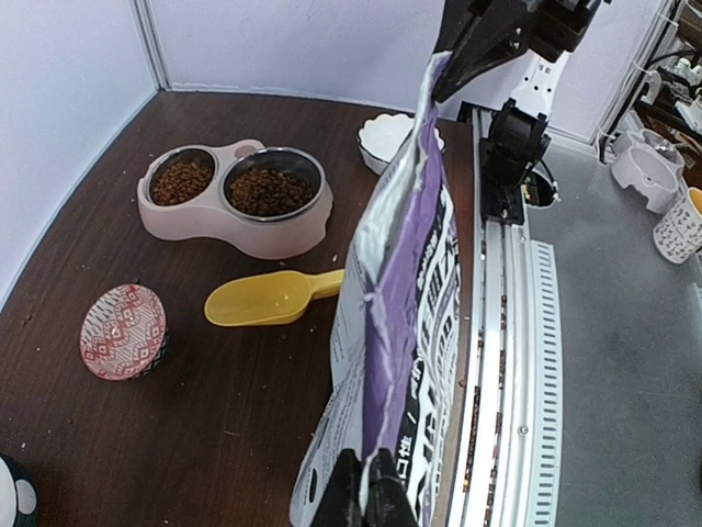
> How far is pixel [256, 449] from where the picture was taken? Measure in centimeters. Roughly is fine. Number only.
35
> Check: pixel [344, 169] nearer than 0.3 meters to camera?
no
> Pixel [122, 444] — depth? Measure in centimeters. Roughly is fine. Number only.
33
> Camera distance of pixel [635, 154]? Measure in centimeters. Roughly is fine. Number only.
60
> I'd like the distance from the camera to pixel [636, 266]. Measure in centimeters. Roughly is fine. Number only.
50
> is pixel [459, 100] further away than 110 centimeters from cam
no
